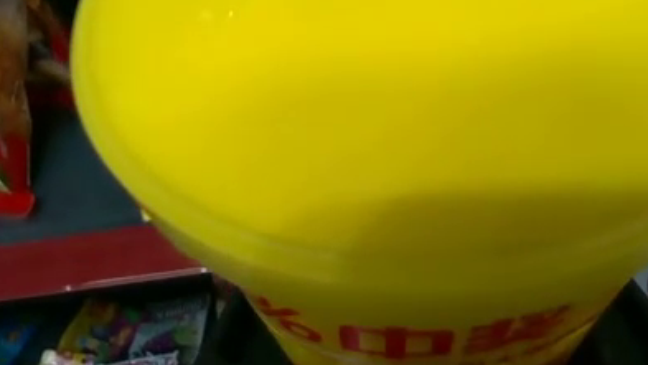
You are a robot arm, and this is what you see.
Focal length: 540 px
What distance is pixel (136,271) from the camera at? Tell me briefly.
Seen from the camera, pixel (136,271) lies at a depth of 14.7 inches.
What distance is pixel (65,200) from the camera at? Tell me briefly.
Seen from the camera, pixel (65,200) lies at a depth of 16.0 inches.
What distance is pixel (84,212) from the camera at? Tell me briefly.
Seen from the camera, pixel (84,212) lies at a depth of 15.5 inches.
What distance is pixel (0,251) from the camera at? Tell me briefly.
Seen from the camera, pixel (0,251) lies at a depth of 15.3 inches.
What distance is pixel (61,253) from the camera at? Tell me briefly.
Seen from the camera, pixel (61,253) lies at a depth of 15.0 inches.
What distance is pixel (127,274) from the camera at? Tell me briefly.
Seen from the camera, pixel (127,274) lies at a depth of 14.7 inches.
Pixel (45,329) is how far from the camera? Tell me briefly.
Pixel (45,329) lies at roughly 32.2 inches from the camera.
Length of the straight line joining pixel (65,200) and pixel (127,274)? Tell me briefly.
The distance of pixel (65,200) from pixel (127,274) is about 3.1 inches.
